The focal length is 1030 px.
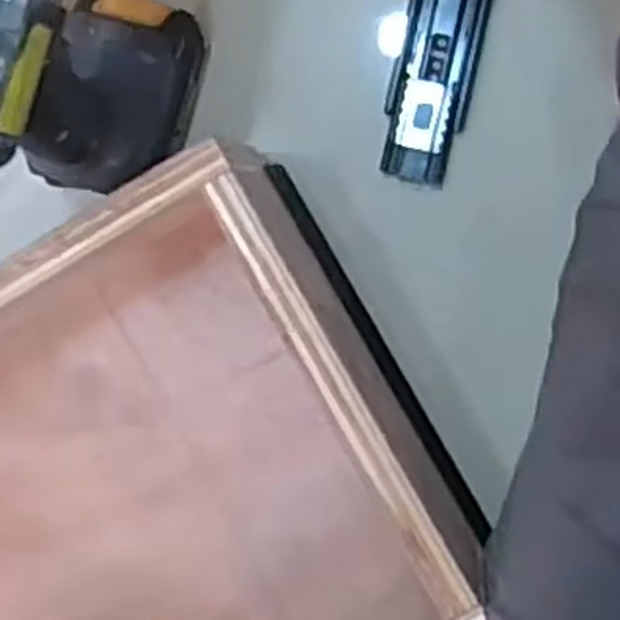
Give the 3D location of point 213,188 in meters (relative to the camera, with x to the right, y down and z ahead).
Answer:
(-0.044, -0.056, 0.468)

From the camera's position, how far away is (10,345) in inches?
23.23

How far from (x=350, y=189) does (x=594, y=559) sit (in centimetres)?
24.9

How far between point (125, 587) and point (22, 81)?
0.310 m

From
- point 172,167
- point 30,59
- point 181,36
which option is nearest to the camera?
point 30,59

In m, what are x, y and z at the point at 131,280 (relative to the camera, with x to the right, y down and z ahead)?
(-0.099, -0.017, 0.580)

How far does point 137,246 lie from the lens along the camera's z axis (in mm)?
577

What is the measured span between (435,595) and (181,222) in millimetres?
233

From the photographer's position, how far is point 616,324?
0.440 m

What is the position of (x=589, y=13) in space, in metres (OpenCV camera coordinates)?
(0.155, -0.164, 0.552)

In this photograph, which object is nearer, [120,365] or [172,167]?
[172,167]

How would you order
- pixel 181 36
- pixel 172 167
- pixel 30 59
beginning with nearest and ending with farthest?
1. pixel 30 59
2. pixel 172 167
3. pixel 181 36

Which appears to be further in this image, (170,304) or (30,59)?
(170,304)

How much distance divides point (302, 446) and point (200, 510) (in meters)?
0.070

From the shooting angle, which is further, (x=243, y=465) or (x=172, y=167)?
(x=243, y=465)

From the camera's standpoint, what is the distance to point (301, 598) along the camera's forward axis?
57.9cm

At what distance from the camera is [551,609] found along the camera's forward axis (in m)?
0.434

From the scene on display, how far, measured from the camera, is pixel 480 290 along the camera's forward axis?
584 mm

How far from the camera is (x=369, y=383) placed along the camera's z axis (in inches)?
21.61

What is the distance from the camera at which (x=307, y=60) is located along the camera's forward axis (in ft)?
1.930

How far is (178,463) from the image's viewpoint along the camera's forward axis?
1.949 feet

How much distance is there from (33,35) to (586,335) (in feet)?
0.876

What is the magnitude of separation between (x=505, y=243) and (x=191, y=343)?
0.185 m
